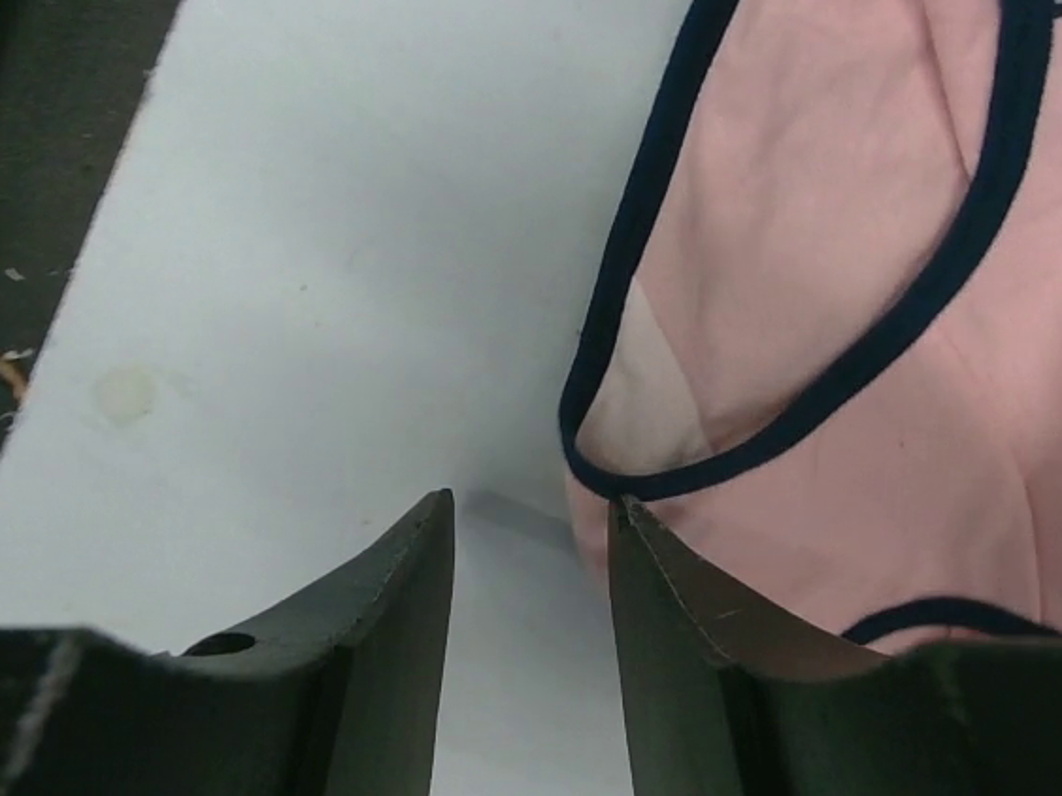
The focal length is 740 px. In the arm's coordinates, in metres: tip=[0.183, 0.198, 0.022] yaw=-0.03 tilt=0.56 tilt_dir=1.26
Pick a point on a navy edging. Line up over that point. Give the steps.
Navy edging: pixel (1010, 140)
Spot straight below the gripper: (515, 476)
Offset right in the image ≈ 0.098 m
Offset up in the image ≈ 0.067 m
Image right, in the arm's axes = (cos(yaw), sin(yaw)) = (cos(-0.03), sin(-0.03)) = (1.000, -0.030)
Image up, in the arm's axes = (-sin(yaw), cos(yaw)) = (0.030, 1.000)
Move = offset right · image right + offset up · image up = 0.098 · (1.000, -0.030) + 0.067 · (0.030, 1.000) = (0.100, 0.064) m
New position = tip + move = (0.183, 0.198) + (0.100, 0.064) = (0.283, 0.262) m
Length of the move = √(0.100² + 0.064²) = 0.119 m
Already lined up (within 0.02 m)? 0.119 ≥ 0.02, so no
